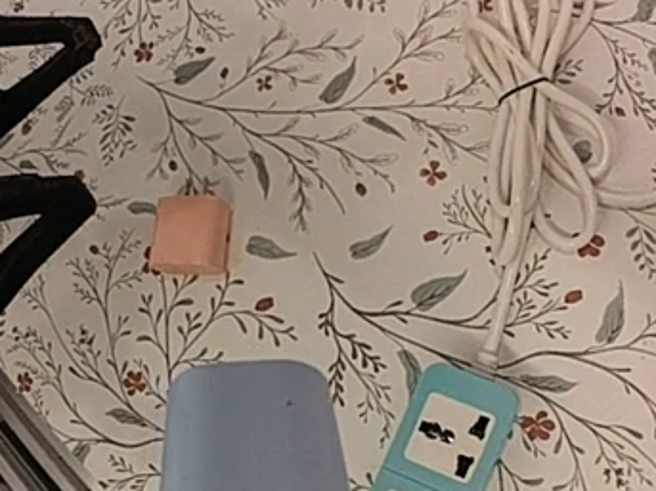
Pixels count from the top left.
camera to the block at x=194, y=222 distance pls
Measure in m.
0.374 m
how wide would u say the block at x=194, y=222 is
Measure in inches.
1.7 in
